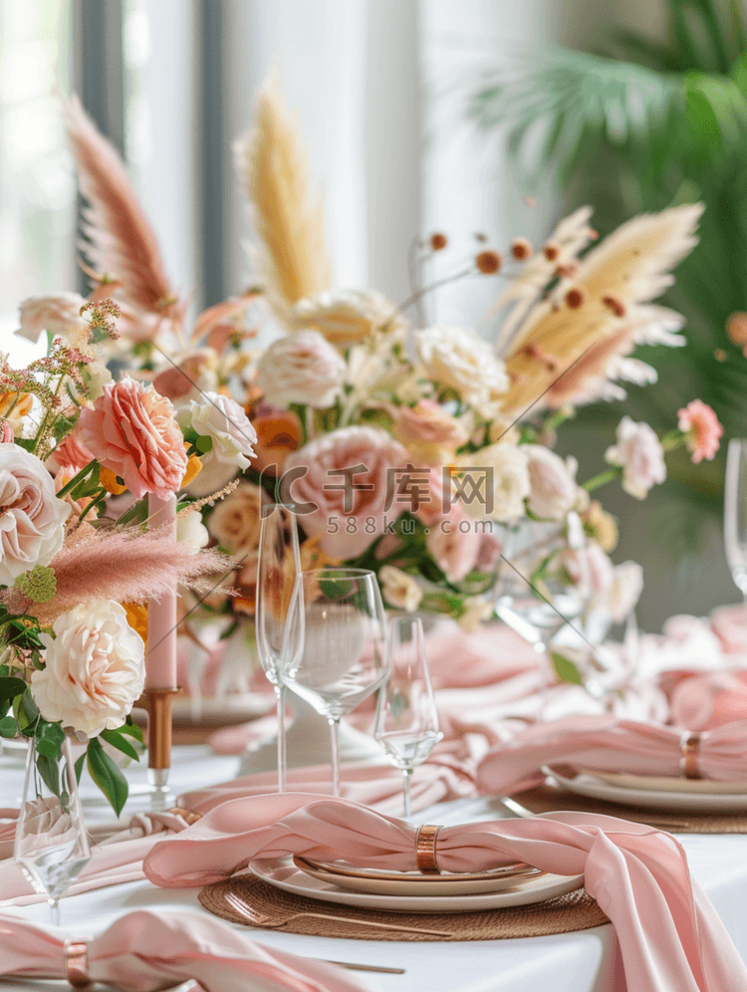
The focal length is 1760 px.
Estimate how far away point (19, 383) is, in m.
1.384
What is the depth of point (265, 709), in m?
2.285
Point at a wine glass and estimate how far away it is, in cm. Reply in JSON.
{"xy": [277, 605], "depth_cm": 159.8}
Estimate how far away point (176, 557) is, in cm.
135.9
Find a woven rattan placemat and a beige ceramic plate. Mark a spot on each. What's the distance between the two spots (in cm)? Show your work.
Woven rattan placemat: at (447, 922), depth ≈ 137.9 cm
Beige ceramic plate: at (416, 878), depth ≈ 141.1 cm
Offset in the image plane ≈ 3.6 cm
Depth offset = 141.1 − 137.9 = 3.2 cm
Straight-line distance = √(offset in the image plane² + depth offset²) = √(3.6² + 3.2²) = 4.8 cm
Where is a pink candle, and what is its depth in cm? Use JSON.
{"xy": [161, 613], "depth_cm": 169.5}
